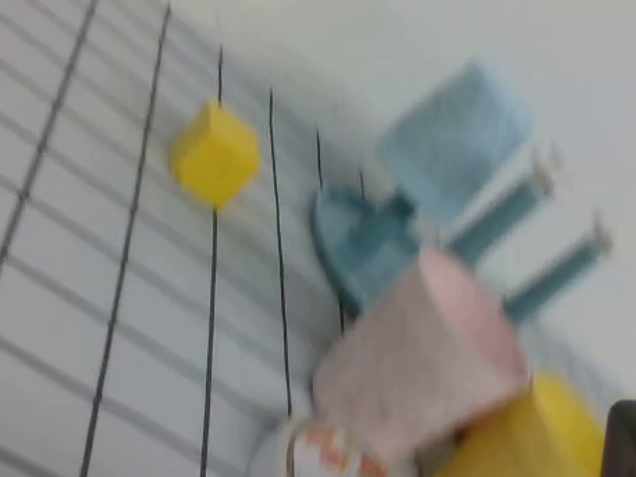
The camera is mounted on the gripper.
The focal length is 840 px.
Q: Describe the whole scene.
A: A tilted, blurry view shows a pale surface marked with dark lines, with a small block sitting apart on it. Several other objects in pink, blue and yellow are gathered toward the right, including a cup-like cylinder and a blue item that looks like a small chair or stand. A pale, plain background fills the upper right.
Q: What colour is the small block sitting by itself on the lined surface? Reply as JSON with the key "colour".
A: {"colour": "yellow"}
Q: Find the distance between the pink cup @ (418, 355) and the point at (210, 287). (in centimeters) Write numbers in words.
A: eleven centimetres
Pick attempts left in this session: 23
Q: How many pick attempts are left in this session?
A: 23 pick attempts
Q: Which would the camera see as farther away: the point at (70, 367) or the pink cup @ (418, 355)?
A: the pink cup @ (418, 355)
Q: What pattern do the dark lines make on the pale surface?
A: The dark lines cross the pale surface to form a grid.
